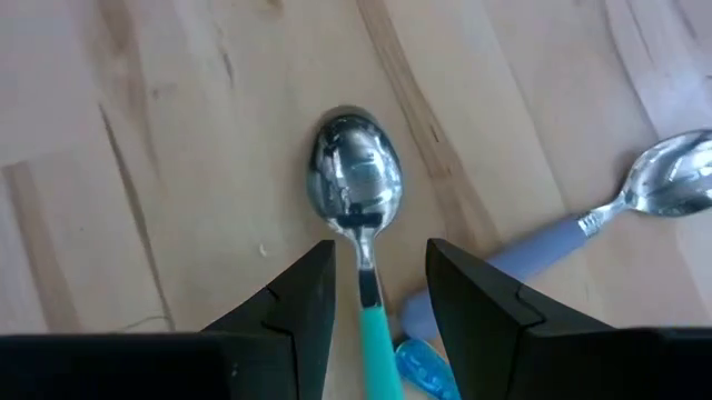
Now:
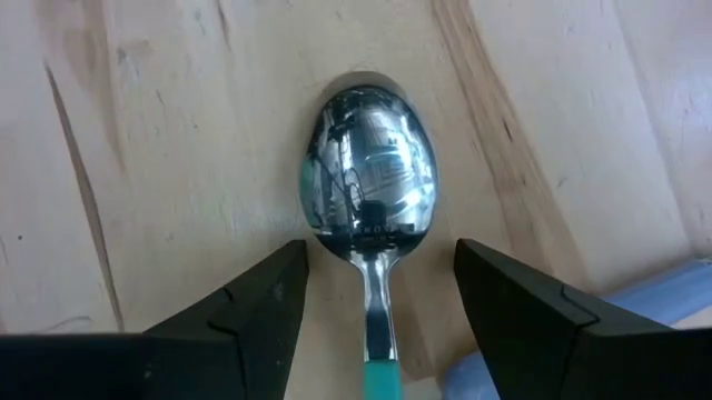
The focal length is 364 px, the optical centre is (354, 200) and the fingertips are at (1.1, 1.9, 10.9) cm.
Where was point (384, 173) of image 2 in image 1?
[365, 179]
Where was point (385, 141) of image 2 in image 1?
[365, 155]
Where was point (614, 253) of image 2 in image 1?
[515, 217]
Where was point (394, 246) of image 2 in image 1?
[375, 225]
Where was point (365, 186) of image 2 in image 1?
[352, 188]
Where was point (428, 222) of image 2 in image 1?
[397, 209]
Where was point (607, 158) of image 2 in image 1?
[505, 152]
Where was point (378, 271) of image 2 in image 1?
[364, 242]
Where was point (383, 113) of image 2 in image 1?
[362, 135]
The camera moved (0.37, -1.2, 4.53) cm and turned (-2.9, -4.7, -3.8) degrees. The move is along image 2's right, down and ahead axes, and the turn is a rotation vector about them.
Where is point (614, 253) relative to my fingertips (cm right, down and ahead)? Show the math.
Same point in image 1: (515, 217)
Lens distortion: small
With the camera's turn undone = (515, 217) rotated by (2.9, 4.7, 3.8) degrees = (551, 211)
Parallax in x = 551 - 614 = -63 px
Pixels from centre = 551 - 354 = 197 px
Depth = (focal length * move right - pixels from centre * move ahead) / parallax = (364 * 0.37 - 197 * 4.53) / (-63) = (134.68 - 892.41) / (-63) = -757.73 / (-63) = 12.0 cm
Right of the camera = (x - centre x) * depth / focal length = (614 - 354) * 12.0 / 364 = 8.6 cm
Down from the camera = (y - centre y) * depth / focal length = (253 - 200) * 12.0 / 364 = 1.7 cm
From the fingertips = (right, down, depth) - fingertips = (8.6, 1.7, 12.0) - (1.1, 1.9, 10.9) = (7.5, -0.2, 1.1) cm
Would closing now pinch that exact spot? no
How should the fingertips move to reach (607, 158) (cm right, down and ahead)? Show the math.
Same point in image 1: (505, 152)
Lens distortion: small
With the camera's turn undone = (505, 152) rotated by (2.9, 4.7, 3.8) degrees = (546, 142)
Parallax in x = 546 - 607 = -61 px
Pixels from centre = 546 - 354 = 192 px
Depth = (focal length * move right - pixels from centre * move ahead) / parallax = (364 * 0.37 - 192 * 4.53) / (-61) = (134.68 - 869.76) / (-61) = -735.08 / (-61) = 12.1 cm
Right of the camera ≈ 8.6 cm
Down from the camera ≈ -1.4 cm
From the fingertips = (right, down, depth) - fingertips = (8.6, -1.4, 12.1) - (1.1, 1.9, 10.9) = (7.5, -3.3, 1.2) cm
Would closing now pinch that exact spot? no
